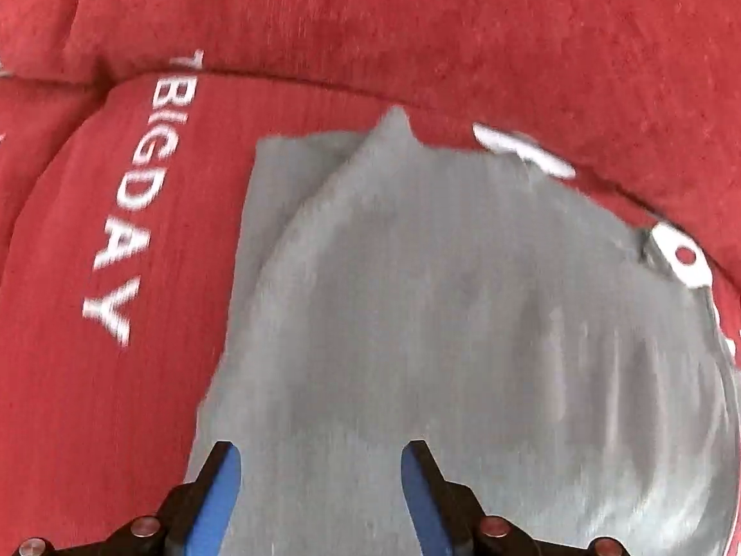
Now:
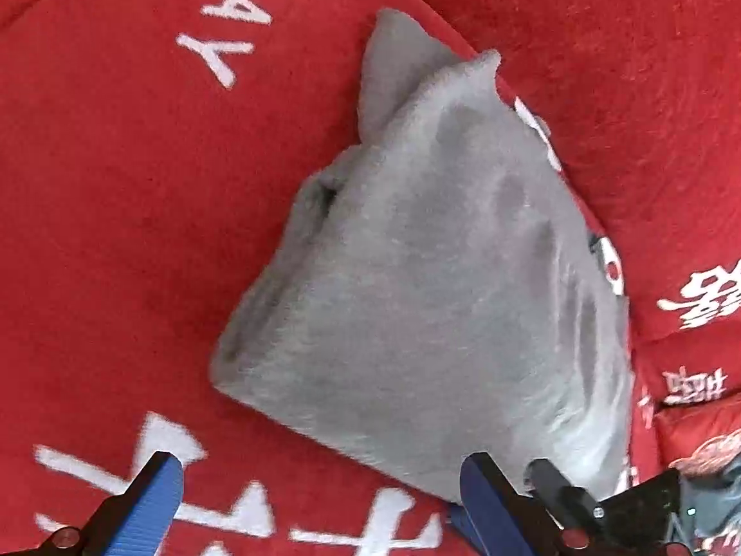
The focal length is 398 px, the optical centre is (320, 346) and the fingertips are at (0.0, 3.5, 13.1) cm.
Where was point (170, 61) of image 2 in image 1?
[81, 337]
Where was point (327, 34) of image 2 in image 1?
[202, 216]
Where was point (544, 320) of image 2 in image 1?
[538, 435]
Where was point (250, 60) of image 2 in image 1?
[139, 301]
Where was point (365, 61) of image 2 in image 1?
[243, 222]
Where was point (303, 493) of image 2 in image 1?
out of view
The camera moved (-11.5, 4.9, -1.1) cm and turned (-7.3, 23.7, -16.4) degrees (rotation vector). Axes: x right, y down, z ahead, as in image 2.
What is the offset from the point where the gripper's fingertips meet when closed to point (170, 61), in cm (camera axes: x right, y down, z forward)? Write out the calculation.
Same point in image 1: (81, 337)
Lens distortion: large, but it has little effect on this depth
Without the rotation = (81, 337) rotated by (7.3, -23.7, 16.4) degrees = (-222, 135)
Disparity in x = -222 - 170 = -392 px
Pixels from centre = -222 - 320 = -542 px
Depth = (focal length × move right - pixels from centre × move ahead) / disparity = (398 × (-11.5) - (-542) × (-1.1)) / (-392) = (-4577 - 596.2) / (-392) = -5173.2 / (-392) = 13.2 cm
Right of the camera ≈ -6.5 cm
Down from the camera ≈ -12.5 cm
From the fingertips = (right, down, depth) - fingertips = (-6.5, -12.5, 13.2) - (0.0, 3.5, 13.1) = (-6.5, -16.0, 0.1) cm
Would the fingertips close on that exact spot? no
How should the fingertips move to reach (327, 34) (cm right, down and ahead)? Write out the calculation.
Same point in image 1: (202, 216)
Lens distortion: large, but it has little effect on this depth
Without the rotation = (202, 216) rotated by (7.3, -23.7, 16.4) degrees = (39, 53)
Disparity in x = 39 - 327 = -288 px
Pixels from centre = 39 - 320 = -281 px
Depth = (focal length × move right - pixels from centre × move ahead) / disparity = (398 × (-11.5) - (-281) × (-1.1)) / (-288) = (-4577 - 309.1) / (-288) = -4886.1 / (-288) = 17.0 cm
Right of the camera ≈ 0.4 cm
Down from the camera ≈ -17.2 cm
From the fingertips = (right, down, depth) - fingertips = (0.4, -17.2, 17.0) - (0.0, 3.5, 13.1) = (0.4, -20.7, 3.9) cm
Would the fingertips close on that exact spot? no
